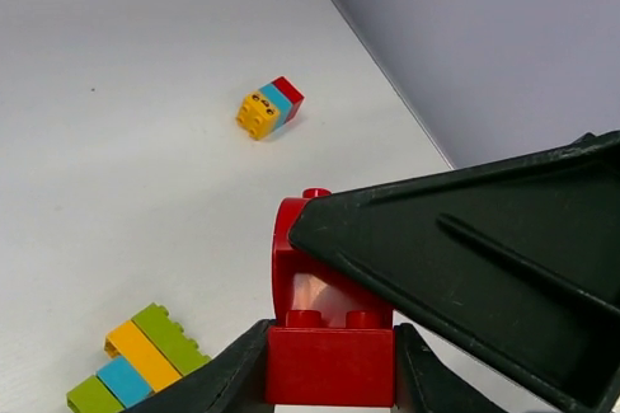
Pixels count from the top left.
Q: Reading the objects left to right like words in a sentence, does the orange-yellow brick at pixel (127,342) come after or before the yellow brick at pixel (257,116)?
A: before
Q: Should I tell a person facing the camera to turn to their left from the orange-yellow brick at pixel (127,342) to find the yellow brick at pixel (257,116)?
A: yes
